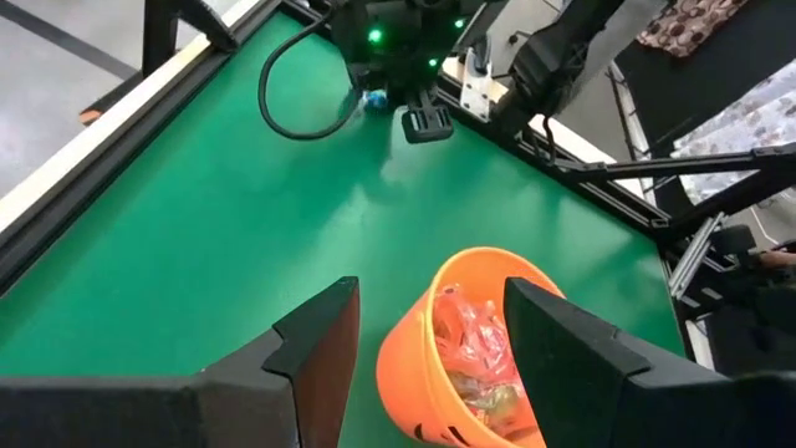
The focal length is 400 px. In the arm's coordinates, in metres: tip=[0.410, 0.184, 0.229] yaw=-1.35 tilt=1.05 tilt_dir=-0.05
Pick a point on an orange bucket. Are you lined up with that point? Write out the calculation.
Orange bucket: at (429, 412)
Where the gripper would land if it went straight down: (270, 438)
Offset right in the image ≈ 0.092 m
Offset up in the image ≈ 0.012 m
Image right, in the arm's axes = (cos(yaw), sin(yaw)) = (cos(-1.35), sin(-1.35)) = (0.219, -0.976)
Image up, in the arm's axes = (-sin(yaw), cos(yaw)) = (0.976, 0.219)
Move = offset right * image right + offset up * image up = 0.092 * (0.219, -0.976) + 0.012 * (0.976, 0.219) = (0.032, -0.087) m
New position = tip + move = (0.410, 0.184) + (0.032, -0.087) = (0.442, 0.097) m
Distance to move = sqrt(0.032^2 + (-0.087)^2) = 0.093 m
Lined up (within 0.02 m)? 0.093 >= 0.02, so no
